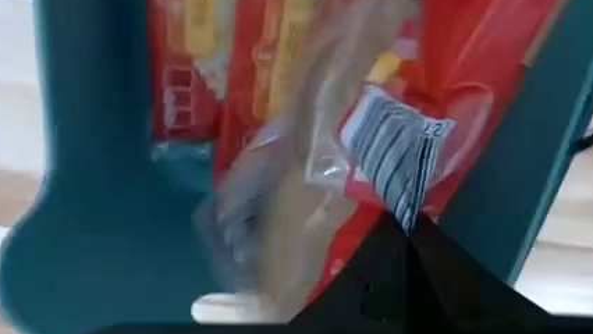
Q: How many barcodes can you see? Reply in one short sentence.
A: I can see one barcode.
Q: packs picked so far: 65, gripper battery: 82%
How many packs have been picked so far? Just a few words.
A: 65 packs
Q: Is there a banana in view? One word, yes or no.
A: No
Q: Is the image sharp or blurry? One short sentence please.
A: The image is blurry, with visible motion blur.
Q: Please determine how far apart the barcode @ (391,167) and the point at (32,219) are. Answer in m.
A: Roughly 0.142 meters.
